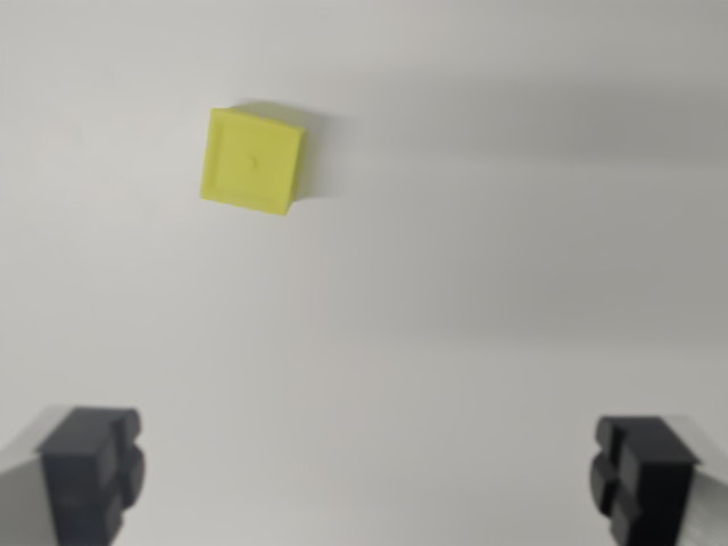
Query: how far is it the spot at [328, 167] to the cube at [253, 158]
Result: 6.8 cm
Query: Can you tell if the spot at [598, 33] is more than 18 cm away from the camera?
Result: Yes
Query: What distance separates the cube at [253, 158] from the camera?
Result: 35.3 cm
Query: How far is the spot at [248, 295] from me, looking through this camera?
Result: 43.1 cm
